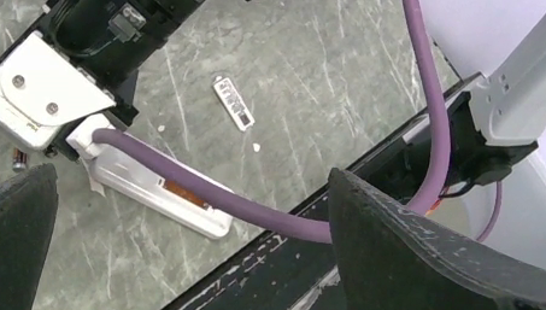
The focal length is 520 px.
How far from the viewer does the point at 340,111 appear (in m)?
0.638

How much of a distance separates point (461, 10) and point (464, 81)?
0.113 meters

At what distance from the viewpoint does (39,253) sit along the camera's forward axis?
0.432 ft

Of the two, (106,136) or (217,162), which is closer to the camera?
(106,136)

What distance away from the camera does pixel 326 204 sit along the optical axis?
1.860 feet

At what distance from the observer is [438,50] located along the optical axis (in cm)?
84.0

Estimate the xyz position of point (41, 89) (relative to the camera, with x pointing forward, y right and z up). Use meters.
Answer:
(0.234, -0.110, 0.031)

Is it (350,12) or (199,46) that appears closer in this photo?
(199,46)

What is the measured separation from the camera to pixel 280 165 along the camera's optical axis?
0.550 metres

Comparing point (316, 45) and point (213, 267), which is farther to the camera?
point (316, 45)

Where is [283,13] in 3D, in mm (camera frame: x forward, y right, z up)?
(648, 13, 177)

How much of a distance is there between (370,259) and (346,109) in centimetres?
54.5

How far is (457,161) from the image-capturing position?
0.579 m

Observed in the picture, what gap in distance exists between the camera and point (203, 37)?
1.823 feet

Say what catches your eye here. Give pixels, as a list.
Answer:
- purple cable (270, 215)

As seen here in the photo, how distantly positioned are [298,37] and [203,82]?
16.9cm

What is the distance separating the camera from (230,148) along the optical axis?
0.521 m

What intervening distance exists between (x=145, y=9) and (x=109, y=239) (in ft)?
0.680
